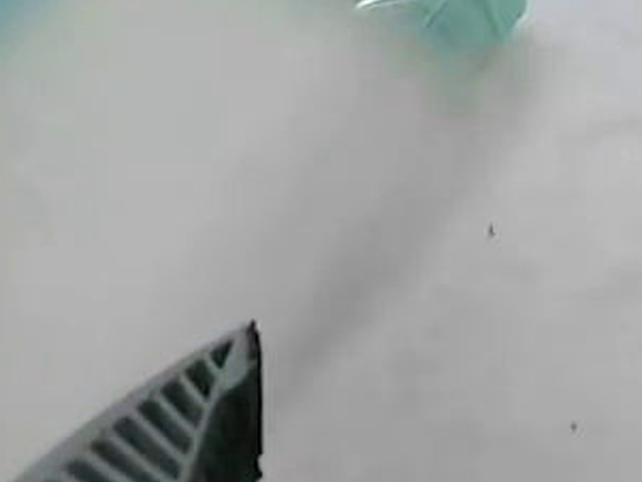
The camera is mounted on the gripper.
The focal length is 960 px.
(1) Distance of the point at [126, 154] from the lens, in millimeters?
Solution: 220 mm
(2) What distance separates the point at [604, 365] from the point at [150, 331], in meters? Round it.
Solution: 0.09 m
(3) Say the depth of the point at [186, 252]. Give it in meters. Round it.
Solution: 0.21 m
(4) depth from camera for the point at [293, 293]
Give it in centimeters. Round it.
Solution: 20 cm
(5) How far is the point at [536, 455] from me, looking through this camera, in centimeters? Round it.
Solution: 18 cm
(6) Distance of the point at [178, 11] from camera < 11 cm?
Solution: No
